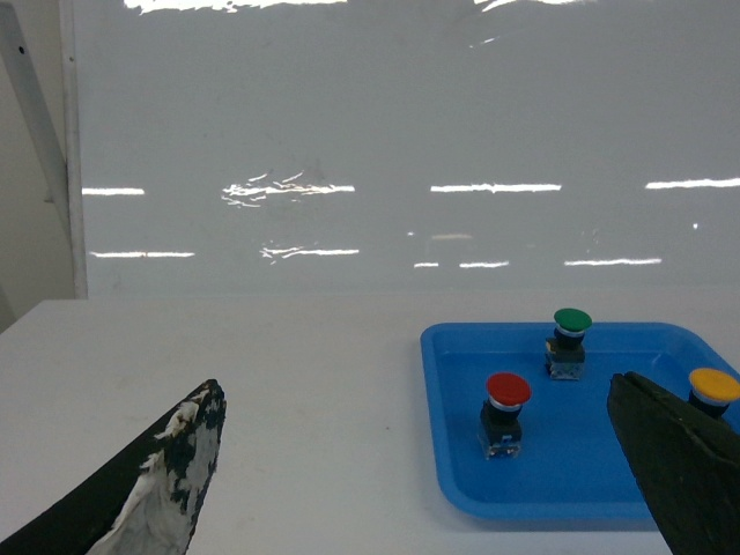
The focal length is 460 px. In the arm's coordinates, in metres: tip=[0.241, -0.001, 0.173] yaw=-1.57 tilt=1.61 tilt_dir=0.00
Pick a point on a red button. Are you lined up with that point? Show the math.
Red button: at (508, 399)
Spot straight below the gripper: below the picture
Offset right in the picture ~ 0.098 m
Offset up in the picture ~ 0.217 m
Picture right, in the arm's axes = (cos(yaw), sin(yaw)) = (cos(-1.57), sin(-1.57)) = (0.001, -1.000)
Picture up, in the arm's axes = (-sin(yaw), cos(yaw)) = (1.000, 0.001)
Move = offset right * picture right + offset up * picture up = 0.098 * (0.001, -1.000) + 0.217 * (1.000, 0.001) = (0.217, -0.098) m
Goal = tip + move = (0.241, -0.001) + (0.217, -0.098) = (0.458, -0.099) m
Distance to move = sqrt(0.217**2 + (-0.098)**2) = 0.238 m
Lined up (within 0.02 m)? 0.238 >= 0.02, so no
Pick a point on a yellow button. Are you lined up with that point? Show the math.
Yellow button: at (713, 387)
Spot straight below the gripper: below the picture
Offset right in the picture ~ 0.282 m
Offset up in the picture ~ 0.230 m
Picture right, in the arm's axes = (cos(yaw), sin(yaw)) = (cos(-1.57), sin(-1.57)) = (0.001, -1.000)
Picture up, in the arm's axes = (-sin(yaw), cos(yaw)) = (1.000, 0.001)
Move = offset right * picture right + offset up * picture up = 0.282 * (0.001, -1.000) + 0.230 * (1.000, 0.001) = (0.230, -0.282) m
Goal = tip + move = (0.241, -0.001) + (0.230, -0.282) = (0.471, -0.283) m
Distance to move = sqrt(0.230**2 + (-0.282)**2) = 0.364 m
Lined up (within 0.02 m)? 0.364 >= 0.02, so no
